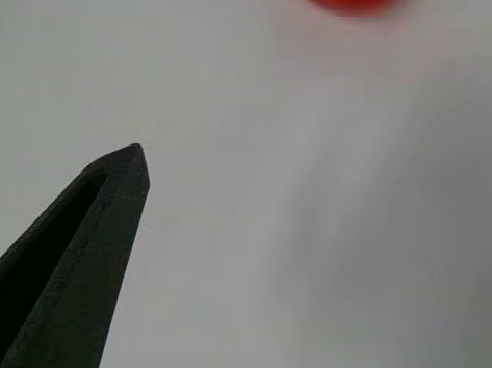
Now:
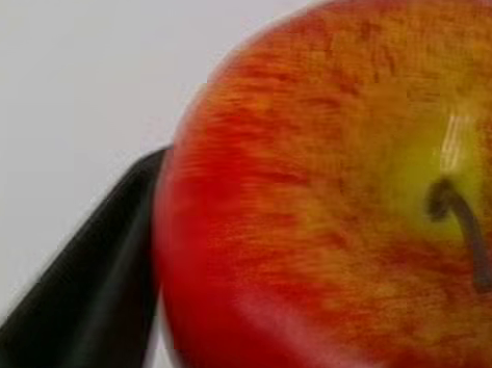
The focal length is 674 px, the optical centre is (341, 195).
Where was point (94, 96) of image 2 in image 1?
out of view
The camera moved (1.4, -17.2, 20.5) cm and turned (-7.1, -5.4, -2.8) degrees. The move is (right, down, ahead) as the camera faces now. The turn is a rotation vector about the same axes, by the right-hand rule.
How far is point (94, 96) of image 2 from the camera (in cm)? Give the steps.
In image 1: out of view, so can't triangulate
Estimated depth: about 16.9 cm
